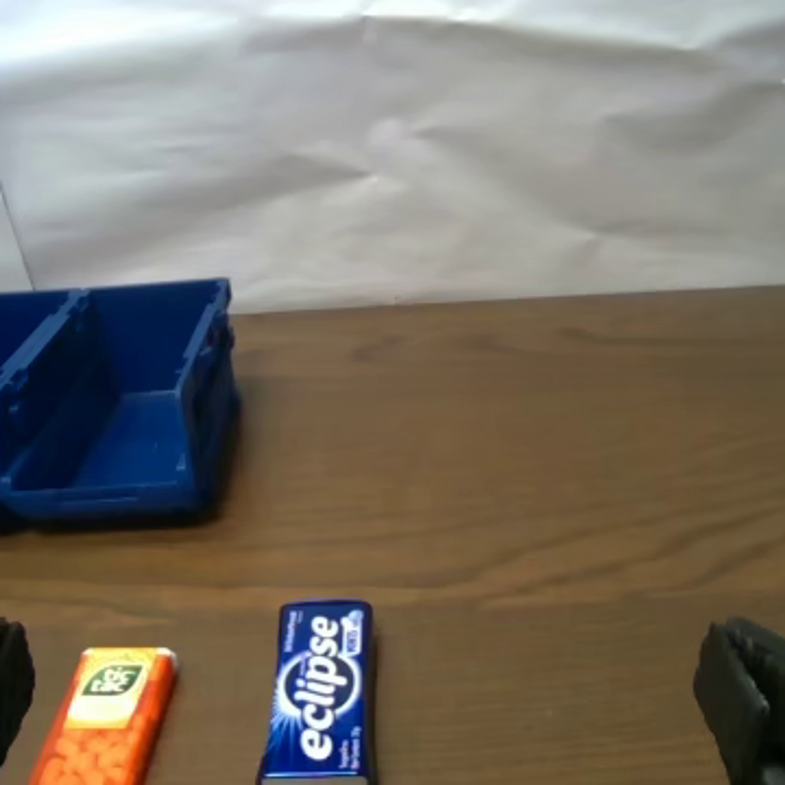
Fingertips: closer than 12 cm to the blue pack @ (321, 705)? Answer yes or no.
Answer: no
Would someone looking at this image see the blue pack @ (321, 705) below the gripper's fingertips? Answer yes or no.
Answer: yes
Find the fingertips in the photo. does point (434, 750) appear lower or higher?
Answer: lower
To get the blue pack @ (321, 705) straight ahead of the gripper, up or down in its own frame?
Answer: down
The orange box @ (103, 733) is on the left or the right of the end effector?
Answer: left
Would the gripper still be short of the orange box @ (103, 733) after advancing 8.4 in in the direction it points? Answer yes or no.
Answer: no
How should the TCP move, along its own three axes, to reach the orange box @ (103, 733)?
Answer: left 10.0 cm, down 15.6 cm, forward 9.5 cm
